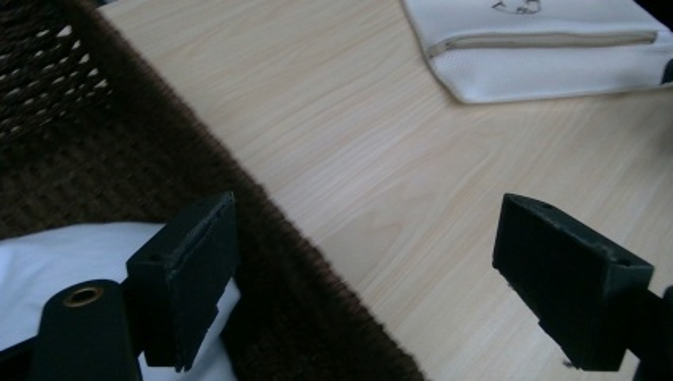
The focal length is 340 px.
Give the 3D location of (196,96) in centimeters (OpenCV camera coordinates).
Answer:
(-12.3, -8.3, 30.5)

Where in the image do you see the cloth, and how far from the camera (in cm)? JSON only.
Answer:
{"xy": [72, 262], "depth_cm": 16.3}

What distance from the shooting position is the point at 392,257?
0.248 meters

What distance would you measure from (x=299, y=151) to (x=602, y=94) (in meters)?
0.322

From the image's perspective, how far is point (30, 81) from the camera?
9.36 inches

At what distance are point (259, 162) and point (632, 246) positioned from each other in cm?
30.4

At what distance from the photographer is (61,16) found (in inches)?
8.88

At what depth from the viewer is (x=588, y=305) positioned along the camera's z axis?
0.222 feet

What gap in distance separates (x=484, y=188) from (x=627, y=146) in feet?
0.530

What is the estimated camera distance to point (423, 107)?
0.321 m

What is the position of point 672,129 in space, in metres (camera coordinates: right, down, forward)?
(0.334, -0.060, 0.338)

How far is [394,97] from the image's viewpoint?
0.323 metres

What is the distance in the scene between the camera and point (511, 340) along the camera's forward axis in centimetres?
22.8

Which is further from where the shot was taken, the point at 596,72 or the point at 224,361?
the point at 596,72

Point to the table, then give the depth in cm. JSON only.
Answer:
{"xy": [381, 159], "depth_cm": 28.8}

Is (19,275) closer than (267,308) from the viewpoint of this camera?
Yes

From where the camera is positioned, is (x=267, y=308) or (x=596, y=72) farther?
(x=596, y=72)

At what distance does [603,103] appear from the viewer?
347mm

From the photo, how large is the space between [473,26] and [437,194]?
0.201m
